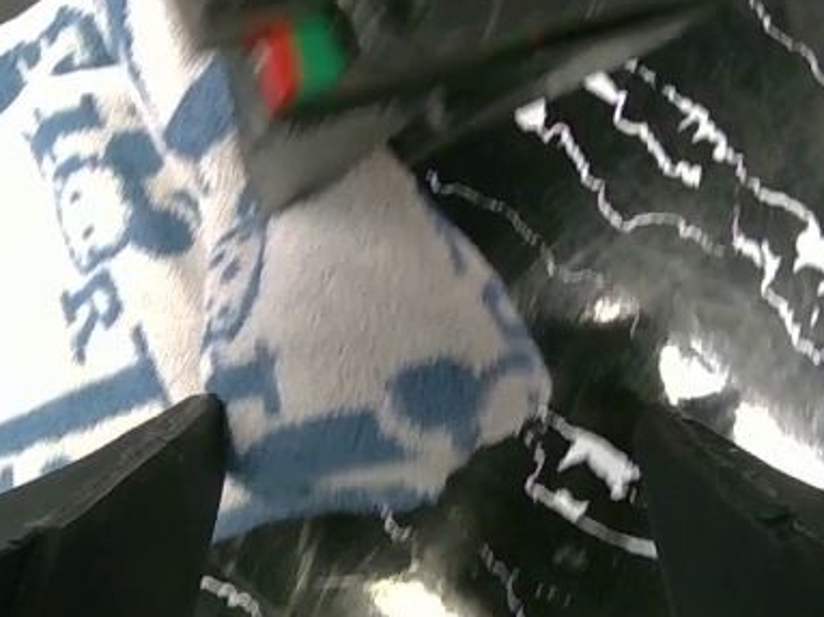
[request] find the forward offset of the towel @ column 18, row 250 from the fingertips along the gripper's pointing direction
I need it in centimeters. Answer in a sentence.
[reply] Counting only the direction the gripper points, the towel @ column 18, row 250 is ahead of the jaw tips by 6.5 centimeters.
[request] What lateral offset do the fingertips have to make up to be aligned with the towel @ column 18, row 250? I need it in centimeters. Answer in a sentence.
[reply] The TCP must translate sideways to align with the towel @ column 18, row 250, by 10.4 centimeters to the left.
